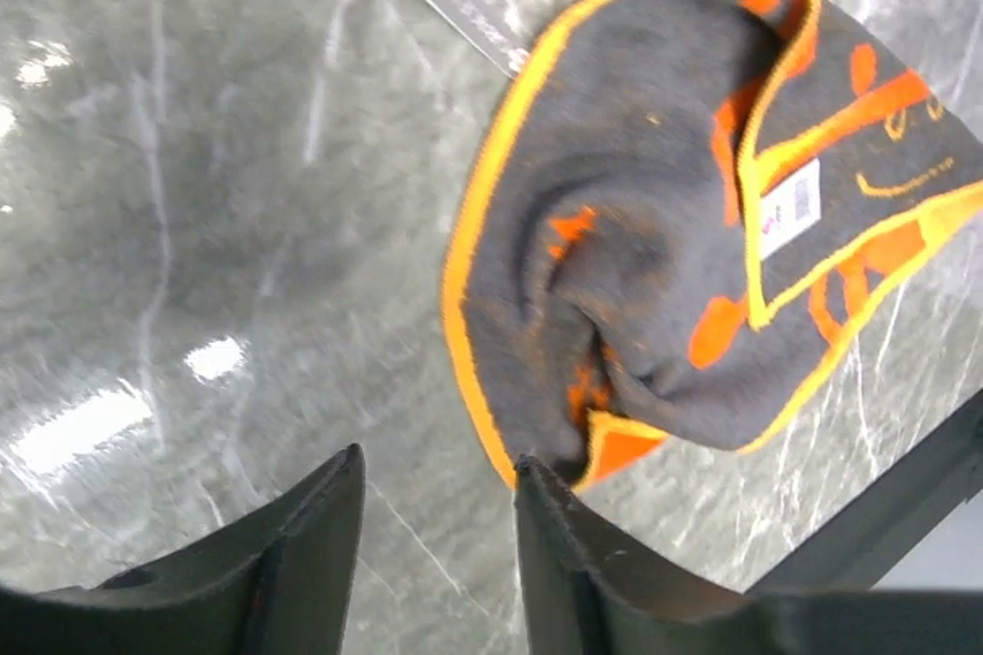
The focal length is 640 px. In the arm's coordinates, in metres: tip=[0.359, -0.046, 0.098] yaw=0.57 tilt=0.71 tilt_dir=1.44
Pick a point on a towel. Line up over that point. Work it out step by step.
Towel: pixel (712, 178)
Going straight down, the gripper lands at: (325, 364)
Offset right in the image ≈ 0.136 m
Offset up in the image ≈ 0.062 m
Image right, in the arm's axes = (cos(yaw), sin(yaw)) = (cos(0.57), sin(0.57)) = (0.842, 0.540)
Image up, in the arm's axes = (-sin(yaw), cos(yaw)) = (-0.540, 0.842)
Move = offset right × image right + offset up × image up = 0.136 × (0.842, 0.540) + 0.062 × (-0.540, 0.842) = (0.081, 0.126) m
Goal = tip + move = (0.359, -0.046) + (0.081, 0.126) = (0.440, 0.080) m
Distance to move = √(0.081² + 0.126²) = 0.150 m
Already lined up (within 0.02 m)? 0.150 ≥ 0.02, so no
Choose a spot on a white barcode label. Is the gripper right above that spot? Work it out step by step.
White barcode label: pixel (791, 209)
Going straight down, the gripper lands at: (325, 364)
Offset right in the image ≈ 0.229 m
Offset up in the image ≈ 0.048 m
Image right, in the arm's axes = (cos(yaw), sin(yaw)) = (cos(0.57), sin(0.57)) = (0.842, 0.540)
Image up, in the arm's axes = (-sin(yaw), cos(yaw)) = (-0.540, 0.842)
Move = offset right × image right + offset up × image up = 0.229 × (0.842, 0.540) + 0.048 × (-0.540, 0.842) = (0.167, 0.164) m
Goal = tip + move = (0.359, -0.046) + (0.167, 0.164) = (0.526, 0.118) m
Distance to move = √(0.167² + 0.164²) = 0.234 m
Lined up (within 0.02 m)? 0.234 ≥ 0.02, so no
